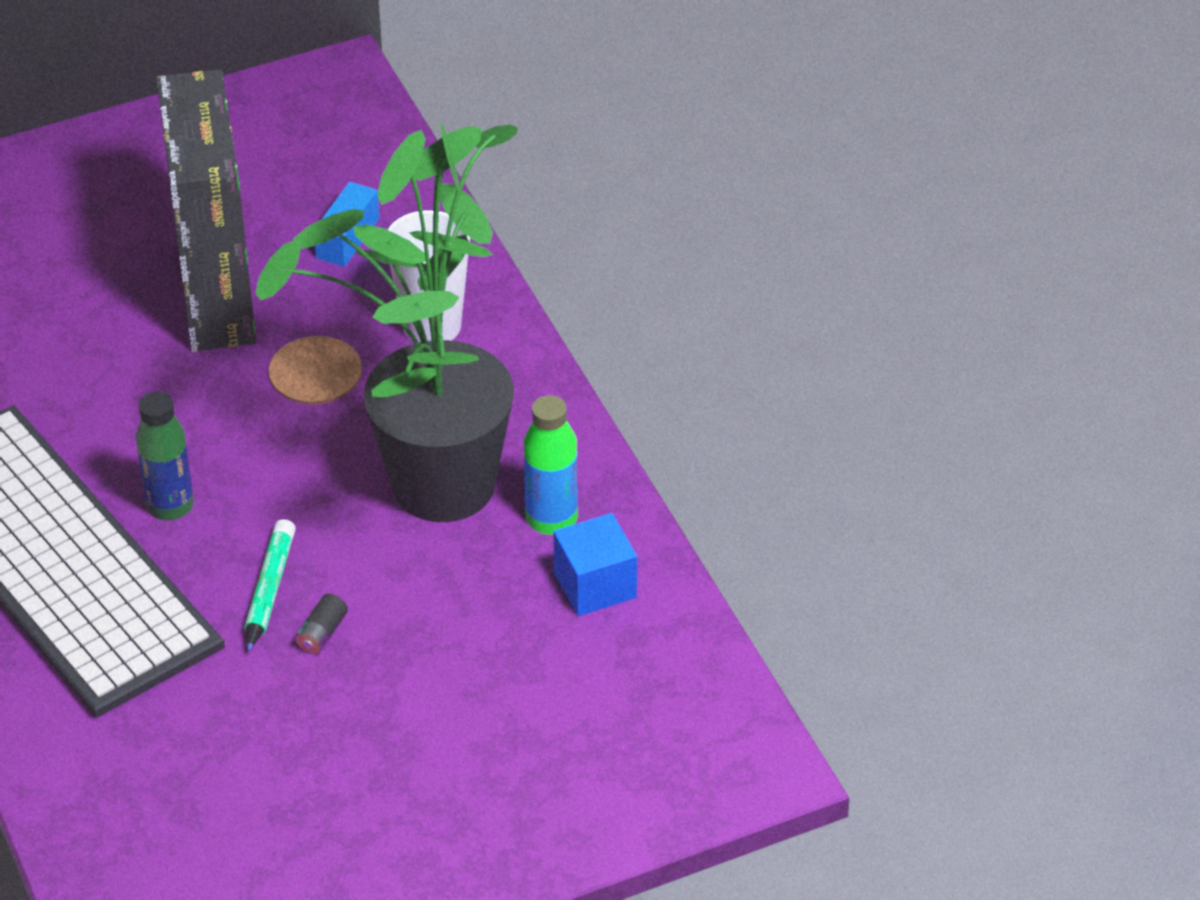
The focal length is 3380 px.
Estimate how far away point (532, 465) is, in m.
2.962
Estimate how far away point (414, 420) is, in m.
2.951
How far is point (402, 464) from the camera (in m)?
2.968
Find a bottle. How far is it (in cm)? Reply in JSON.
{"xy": [163, 459], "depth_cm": 297.5}
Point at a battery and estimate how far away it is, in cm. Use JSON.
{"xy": [321, 623], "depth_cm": 291.4}
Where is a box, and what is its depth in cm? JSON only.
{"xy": [207, 209], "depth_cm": 305.6}
